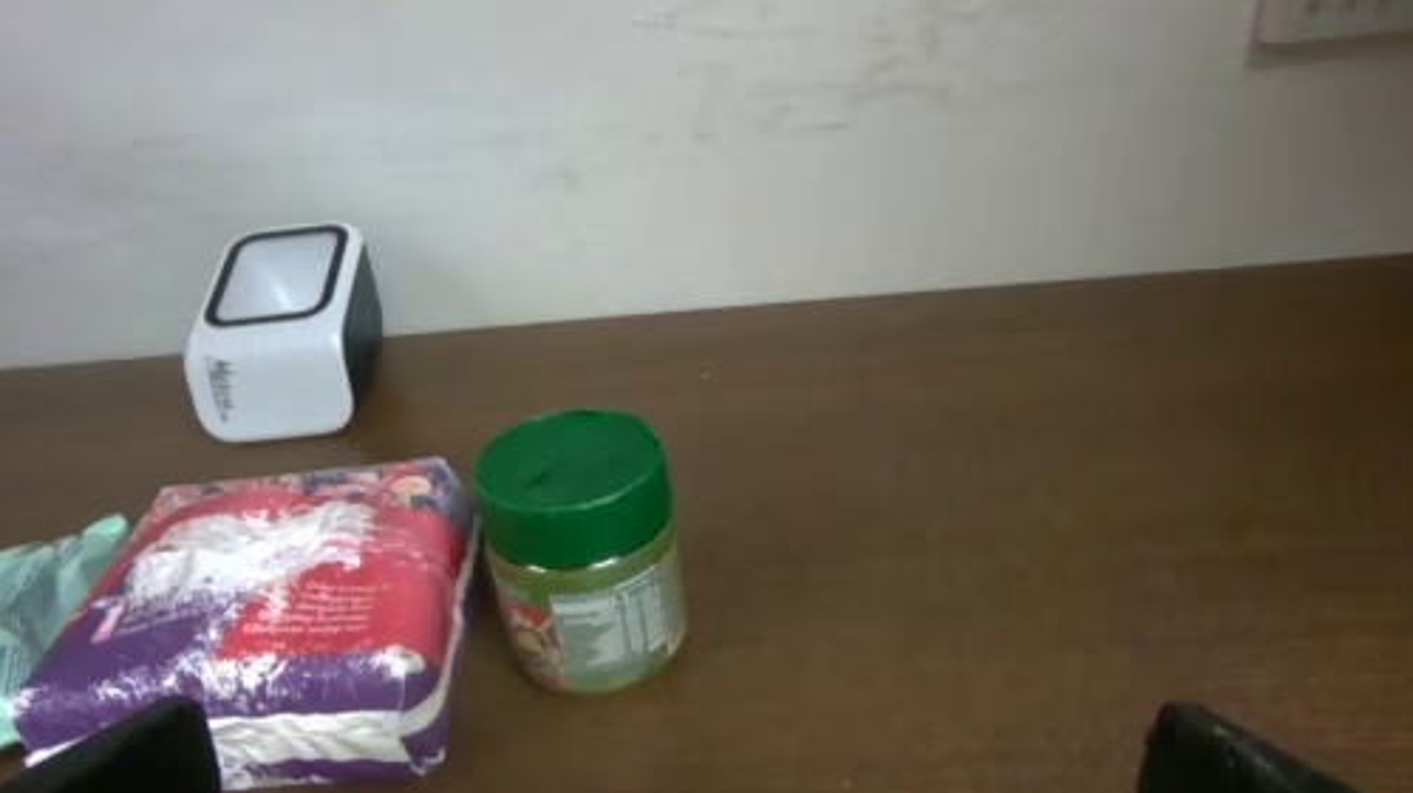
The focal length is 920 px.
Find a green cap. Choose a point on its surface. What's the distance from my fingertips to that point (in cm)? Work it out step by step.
Where the fingertips would meet: at (666, 750), depth ≈ 9.5 cm
Green cap: at (573, 474), depth ≈ 30.6 cm
Forward = object depth - fingertip depth = 30.6 - 9.5 = 21.1 cm
Right of the fingertips ≈ -3.1 cm
Down from the fingertips ≈ -1.4 cm
Straight-line distance = √(forward² + right² + down²) = √(21.1² + (-3.1)² + (-1.4)²) = 21.4 cm
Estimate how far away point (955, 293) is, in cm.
61.6
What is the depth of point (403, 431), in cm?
52.3
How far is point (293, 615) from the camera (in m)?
0.295
